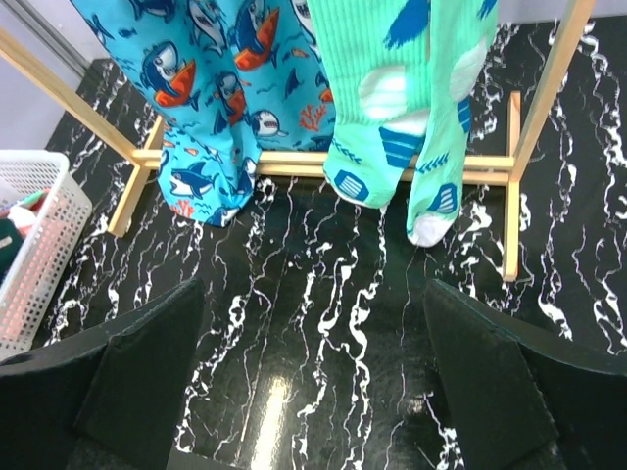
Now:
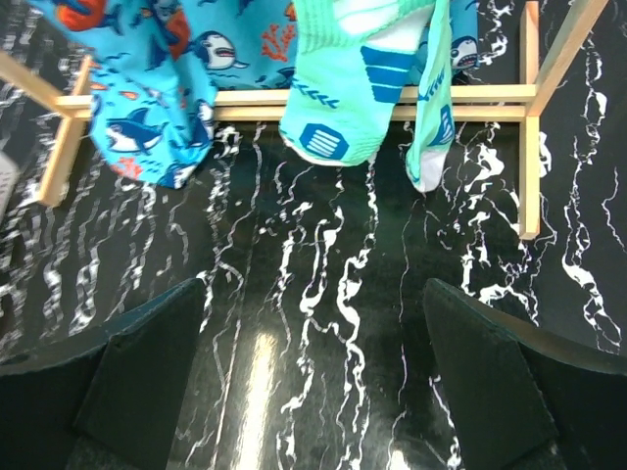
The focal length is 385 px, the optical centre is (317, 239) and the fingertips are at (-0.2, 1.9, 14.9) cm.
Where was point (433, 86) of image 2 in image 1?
[430, 164]
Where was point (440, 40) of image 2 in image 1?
[433, 133]
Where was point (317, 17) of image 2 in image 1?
[348, 105]
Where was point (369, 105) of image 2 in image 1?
[384, 167]
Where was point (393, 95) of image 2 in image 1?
[402, 163]
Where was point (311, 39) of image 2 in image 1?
[343, 117]
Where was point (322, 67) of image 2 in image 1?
[351, 135]
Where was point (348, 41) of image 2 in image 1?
[369, 122]
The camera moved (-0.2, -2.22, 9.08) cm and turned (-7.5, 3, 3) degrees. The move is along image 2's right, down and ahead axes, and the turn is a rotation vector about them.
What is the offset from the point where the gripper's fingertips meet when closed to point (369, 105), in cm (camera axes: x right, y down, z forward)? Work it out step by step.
In image 1: (384, 167)
Lens distortion: small
Corrected for the turn = (384, 167) rotated by (7.5, -3, -3) degrees = (360, 111)
Disparity in x = 360 - 369 = -9 px, too small to triangulate
Depth by eye: about 30.9 cm
Right of the camera = (x - centre x) * depth / focal length = (369 - 317) * 30.9 / 385 = 4.2 cm
Down from the camera = (y - centre y) * depth / focal length = (105 - 239) * 30.9 / 385 = -10.8 cm
From the fingertips = (right, down, depth) - fingertips = (4.2, -10.8, 30.9) - (-0.2, 1.9, 14.9) = (4.4, -12.7, 16.0) cm
Between the fingers? no
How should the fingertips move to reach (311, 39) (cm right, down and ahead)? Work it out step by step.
In image 1: (343, 117)
Lens distortion: too large to triangulate
Depth by eye: about 25.7 cm
Right of the camera = (x - centre x) * depth / focal length = (311 - 317) * 25.7 / 385 = -0.4 cm
Down from the camera = (y - centre y) * depth / focal length = (39 - 239) * 25.7 / 385 = -13.4 cm
From the fingertips = (right, down, depth) - fingertips = (-0.4, -13.4, 25.7) - (-0.2, 1.9, 14.9) = (-0.2, -15.3, 10.8) cm
Between the fingers? no
